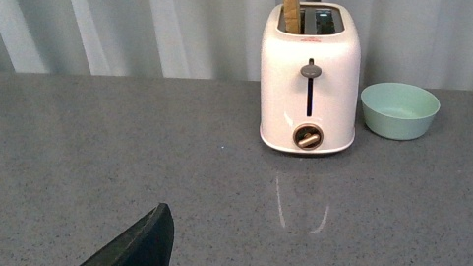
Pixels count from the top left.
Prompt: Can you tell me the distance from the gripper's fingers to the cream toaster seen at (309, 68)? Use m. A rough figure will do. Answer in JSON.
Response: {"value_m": 0.36}

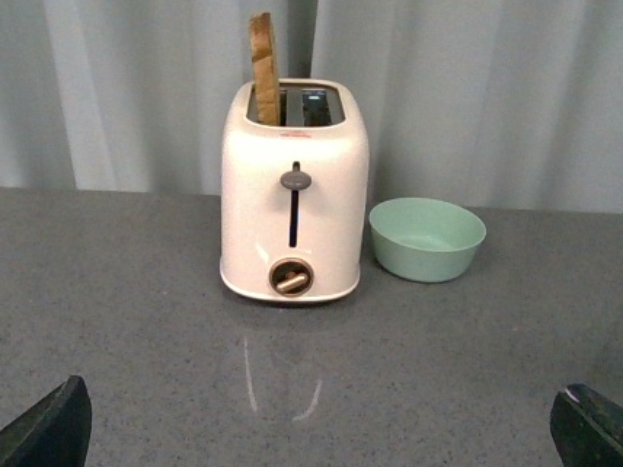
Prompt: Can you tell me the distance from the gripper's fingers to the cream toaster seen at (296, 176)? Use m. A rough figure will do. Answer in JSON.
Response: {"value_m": 0.37}

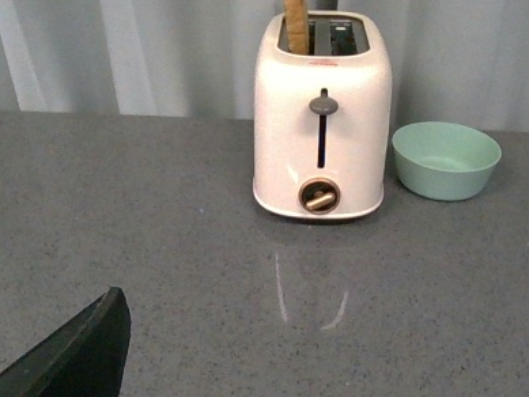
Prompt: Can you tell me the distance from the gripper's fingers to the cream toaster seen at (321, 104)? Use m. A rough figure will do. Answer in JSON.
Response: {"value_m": 0.37}

